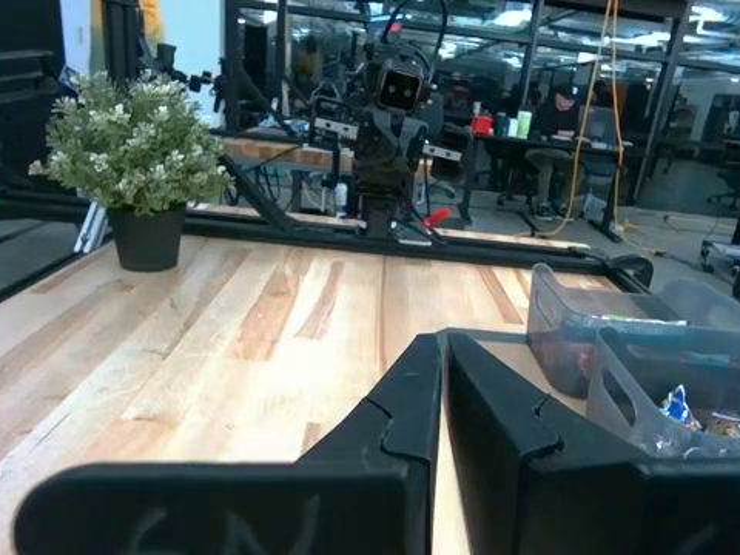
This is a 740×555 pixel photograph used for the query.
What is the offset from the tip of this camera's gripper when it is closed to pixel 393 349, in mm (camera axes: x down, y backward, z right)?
(52, -383, 6)

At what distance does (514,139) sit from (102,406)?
4.242 meters

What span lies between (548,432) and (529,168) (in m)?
4.912

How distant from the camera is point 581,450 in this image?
59 millimetres

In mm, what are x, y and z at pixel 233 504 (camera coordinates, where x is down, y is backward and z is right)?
(15, -35, -9)

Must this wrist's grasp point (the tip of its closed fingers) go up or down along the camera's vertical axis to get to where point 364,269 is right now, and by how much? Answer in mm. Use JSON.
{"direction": "up", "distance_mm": 30}

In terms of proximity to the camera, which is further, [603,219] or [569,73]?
[603,219]

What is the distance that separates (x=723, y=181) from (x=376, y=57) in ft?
16.805

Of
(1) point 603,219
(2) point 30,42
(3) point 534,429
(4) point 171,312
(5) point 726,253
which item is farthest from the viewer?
(1) point 603,219

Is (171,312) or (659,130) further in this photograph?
(659,130)

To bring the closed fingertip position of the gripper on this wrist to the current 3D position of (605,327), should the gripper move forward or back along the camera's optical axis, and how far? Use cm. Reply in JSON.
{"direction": "forward", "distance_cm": 27.9}

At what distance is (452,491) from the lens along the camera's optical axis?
32.2cm

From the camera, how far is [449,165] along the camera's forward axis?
1.935 feet

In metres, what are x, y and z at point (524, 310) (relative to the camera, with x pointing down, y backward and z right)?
(0.041, -0.612, 0.193)

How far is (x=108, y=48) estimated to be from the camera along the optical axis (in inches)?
25.81

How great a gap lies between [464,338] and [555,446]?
4.3 centimetres

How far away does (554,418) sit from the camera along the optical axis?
6.8 centimetres

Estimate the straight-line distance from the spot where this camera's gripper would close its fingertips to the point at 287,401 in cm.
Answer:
31.2

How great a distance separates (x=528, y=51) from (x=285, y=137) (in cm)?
328.3

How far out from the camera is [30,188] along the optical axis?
0.788m

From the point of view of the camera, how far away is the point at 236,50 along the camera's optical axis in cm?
181.7

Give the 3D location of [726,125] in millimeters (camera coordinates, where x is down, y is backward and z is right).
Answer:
(-1383, -4308, 3252)

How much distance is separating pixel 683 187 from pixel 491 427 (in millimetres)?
5419

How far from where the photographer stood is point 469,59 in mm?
4325

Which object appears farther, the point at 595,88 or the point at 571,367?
the point at 595,88

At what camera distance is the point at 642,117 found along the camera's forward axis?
4.391 metres

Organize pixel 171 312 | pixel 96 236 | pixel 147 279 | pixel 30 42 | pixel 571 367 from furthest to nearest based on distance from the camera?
1. pixel 30 42
2. pixel 96 236
3. pixel 147 279
4. pixel 171 312
5. pixel 571 367
